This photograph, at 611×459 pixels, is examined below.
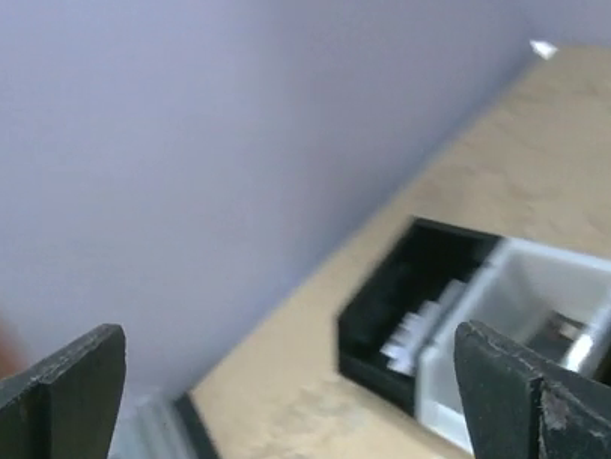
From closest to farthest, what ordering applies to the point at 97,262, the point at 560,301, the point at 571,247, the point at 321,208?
the point at 560,301 < the point at 571,247 < the point at 97,262 < the point at 321,208

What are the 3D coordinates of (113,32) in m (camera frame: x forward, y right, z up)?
(0.644, -0.207, 0.212)

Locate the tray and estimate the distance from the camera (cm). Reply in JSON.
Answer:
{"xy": [441, 386], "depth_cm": 51.3}

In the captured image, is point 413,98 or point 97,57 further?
point 413,98

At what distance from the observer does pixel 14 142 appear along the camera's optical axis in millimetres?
635

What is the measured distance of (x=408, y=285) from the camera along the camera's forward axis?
647 mm

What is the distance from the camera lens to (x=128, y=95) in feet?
2.203

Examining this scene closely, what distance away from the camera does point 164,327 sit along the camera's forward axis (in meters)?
0.783

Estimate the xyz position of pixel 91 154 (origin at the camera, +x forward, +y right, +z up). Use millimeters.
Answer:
(674, -245, 85)

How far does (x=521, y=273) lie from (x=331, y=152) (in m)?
0.339

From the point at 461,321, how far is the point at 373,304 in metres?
0.124

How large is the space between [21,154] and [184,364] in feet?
1.150

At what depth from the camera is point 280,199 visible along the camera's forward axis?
2.605 feet

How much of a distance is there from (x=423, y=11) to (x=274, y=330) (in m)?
0.462

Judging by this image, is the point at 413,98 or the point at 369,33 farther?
the point at 413,98

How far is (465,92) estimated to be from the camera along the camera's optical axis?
864 mm

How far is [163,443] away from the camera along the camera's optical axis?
2.420 feet

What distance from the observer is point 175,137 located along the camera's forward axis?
27.90 inches
